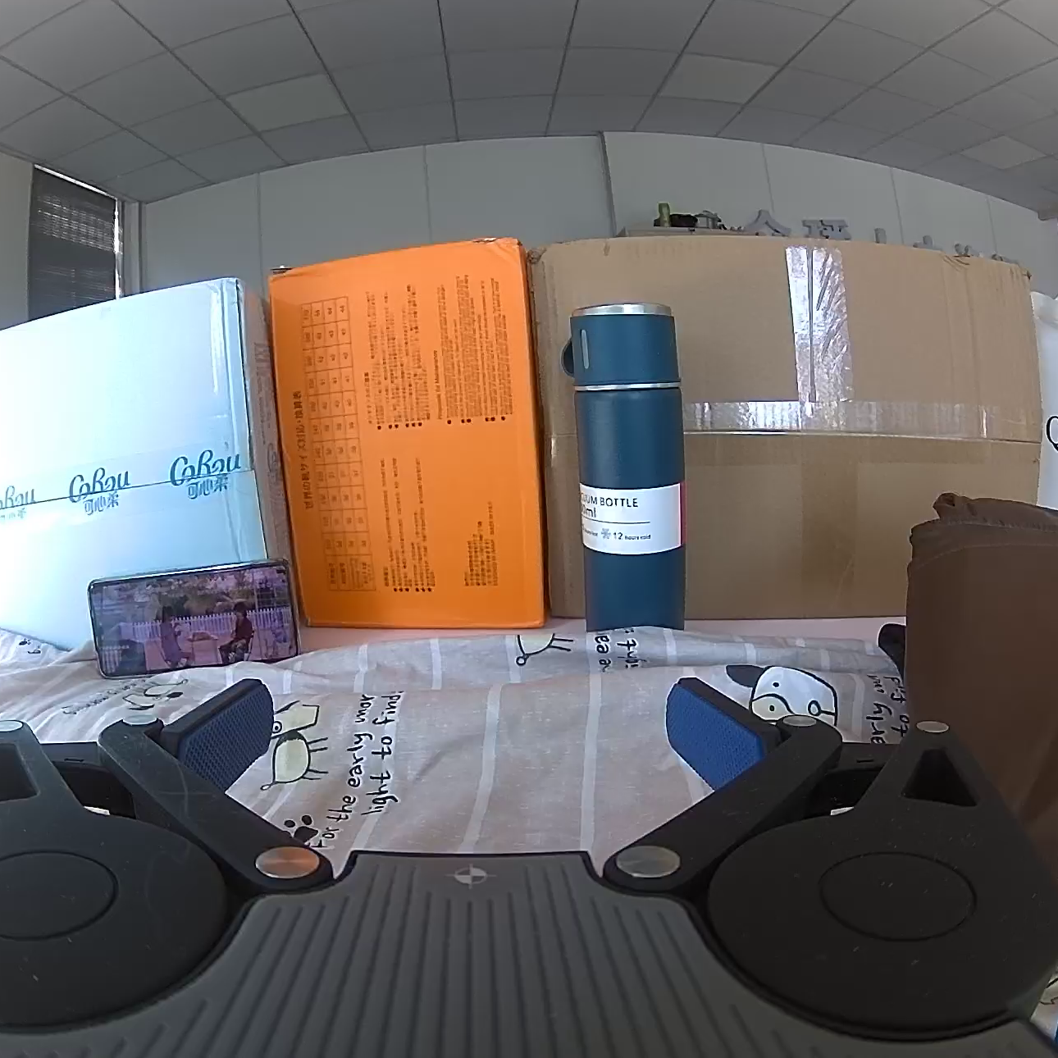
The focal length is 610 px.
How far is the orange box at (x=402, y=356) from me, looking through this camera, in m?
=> Seen from the camera, the orange box at (x=402, y=356) lies at a depth of 0.425 m.
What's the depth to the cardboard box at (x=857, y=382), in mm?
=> The z-distance from the camera to the cardboard box at (x=857, y=382) is 357 mm.
